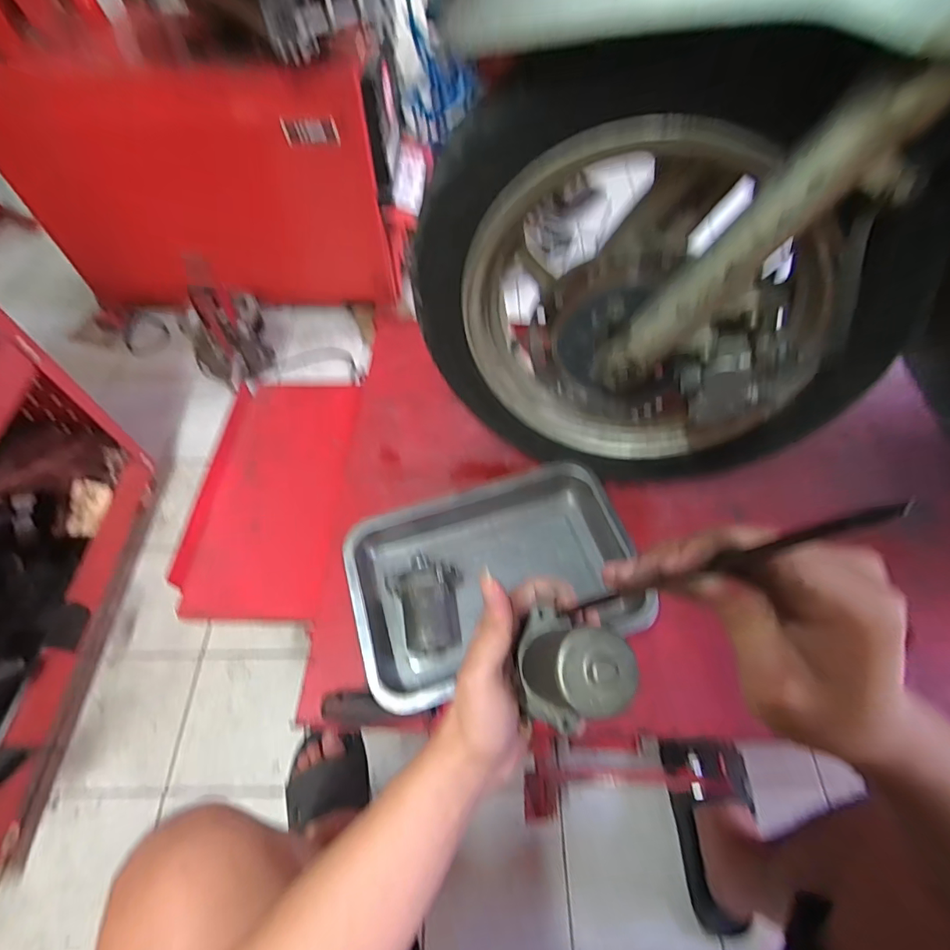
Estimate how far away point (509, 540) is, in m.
0.526
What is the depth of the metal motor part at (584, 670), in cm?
30.1
